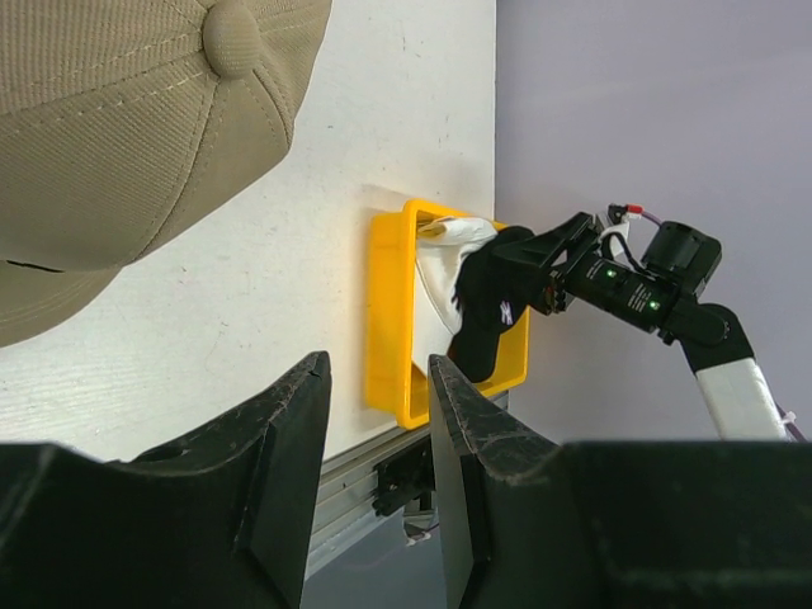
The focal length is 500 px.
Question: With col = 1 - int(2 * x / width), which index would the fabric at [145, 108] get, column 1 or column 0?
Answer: column 1

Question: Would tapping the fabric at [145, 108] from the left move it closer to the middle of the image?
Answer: yes

